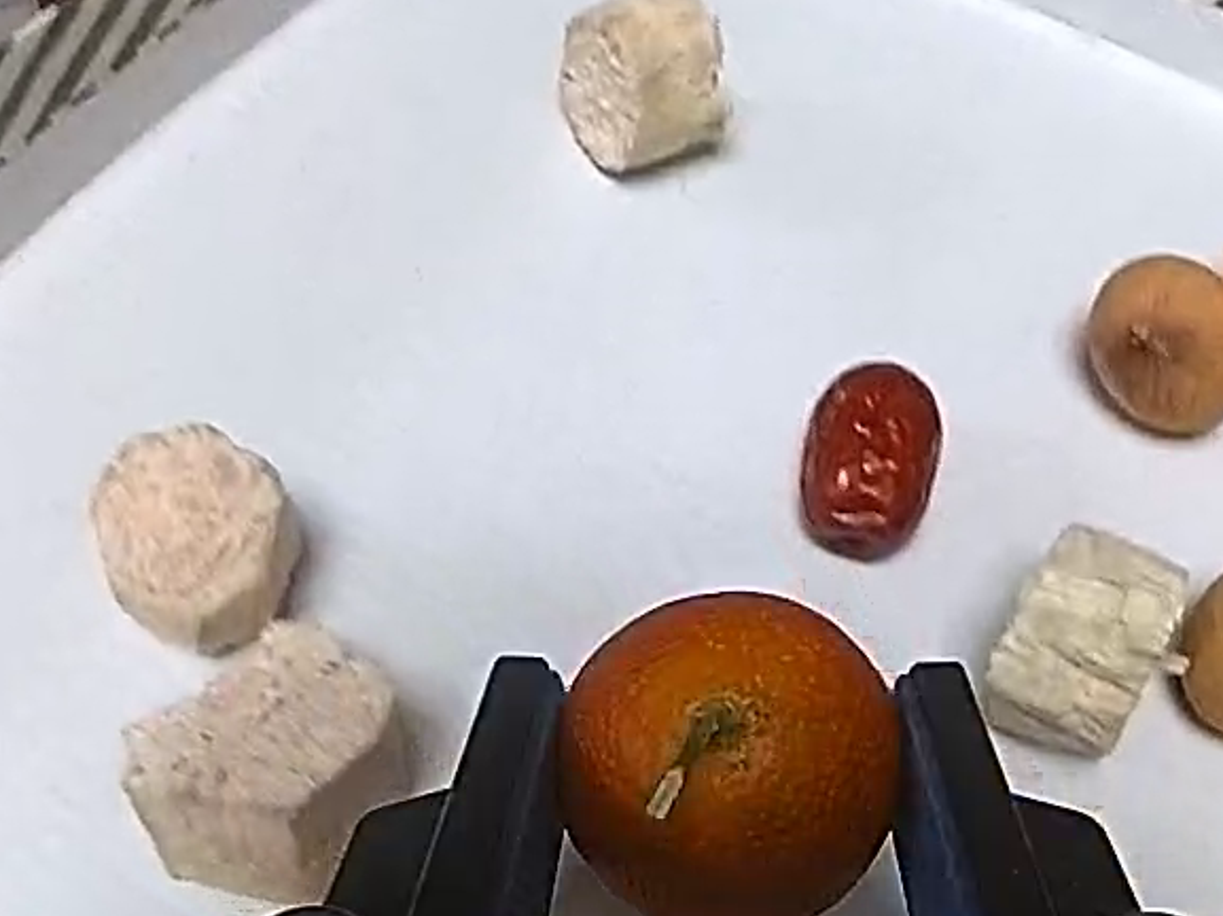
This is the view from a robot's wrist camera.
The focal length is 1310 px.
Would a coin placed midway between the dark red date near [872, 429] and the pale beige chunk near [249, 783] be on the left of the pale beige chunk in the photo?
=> No
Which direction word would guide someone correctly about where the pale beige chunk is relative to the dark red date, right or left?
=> Left
